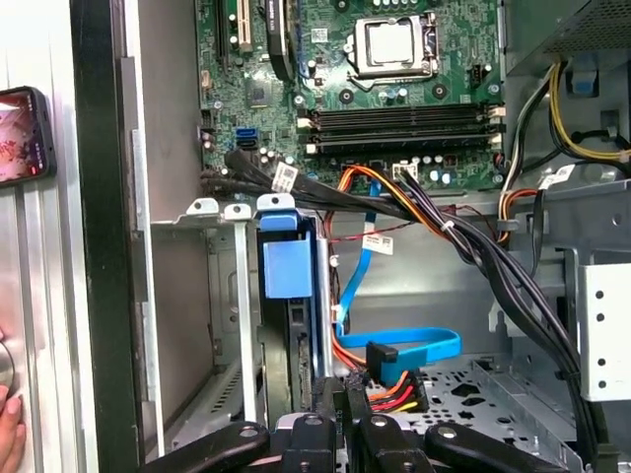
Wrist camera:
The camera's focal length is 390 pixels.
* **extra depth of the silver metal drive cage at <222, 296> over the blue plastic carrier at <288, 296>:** 15.5 centimetres
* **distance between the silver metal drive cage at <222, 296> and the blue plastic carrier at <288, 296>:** 17.0 centimetres
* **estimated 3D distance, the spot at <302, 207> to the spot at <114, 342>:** 13.9 centimetres
